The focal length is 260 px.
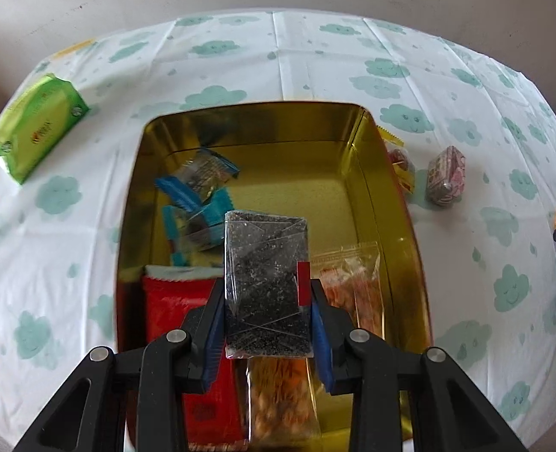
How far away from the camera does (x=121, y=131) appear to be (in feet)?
0.765

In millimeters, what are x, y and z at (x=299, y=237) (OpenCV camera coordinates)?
(10, 6, 121)

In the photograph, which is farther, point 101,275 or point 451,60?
point 451,60

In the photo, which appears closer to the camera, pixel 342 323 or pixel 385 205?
pixel 342 323

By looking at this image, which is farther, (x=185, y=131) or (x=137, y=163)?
(x=185, y=131)

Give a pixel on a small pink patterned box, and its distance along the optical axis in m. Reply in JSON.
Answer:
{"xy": [446, 177], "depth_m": 0.188}

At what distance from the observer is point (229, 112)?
18.4 centimetres

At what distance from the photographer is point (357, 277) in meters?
0.164

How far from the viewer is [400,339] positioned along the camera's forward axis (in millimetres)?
159

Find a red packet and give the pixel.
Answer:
(181,314)

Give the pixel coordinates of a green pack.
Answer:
(39, 126)

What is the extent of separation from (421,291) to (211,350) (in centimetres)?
11.9

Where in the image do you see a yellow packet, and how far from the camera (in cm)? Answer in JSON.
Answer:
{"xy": [403, 168], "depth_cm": 19.9}

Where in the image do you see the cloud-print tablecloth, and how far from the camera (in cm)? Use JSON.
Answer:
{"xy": [56, 253], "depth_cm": 18.1}

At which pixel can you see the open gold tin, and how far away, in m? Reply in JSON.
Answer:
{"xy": [403, 223], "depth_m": 0.154}

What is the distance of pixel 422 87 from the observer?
0.919ft

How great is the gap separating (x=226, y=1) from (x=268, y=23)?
2.498ft

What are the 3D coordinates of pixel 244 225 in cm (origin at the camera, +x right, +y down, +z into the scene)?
(-1.6, 0.0, 12.3)

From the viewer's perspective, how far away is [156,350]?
68mm

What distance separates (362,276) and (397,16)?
1241 millimetres

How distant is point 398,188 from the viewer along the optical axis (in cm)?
15.7

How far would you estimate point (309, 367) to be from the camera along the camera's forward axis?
0.461 feet

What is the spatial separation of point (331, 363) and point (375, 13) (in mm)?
1275
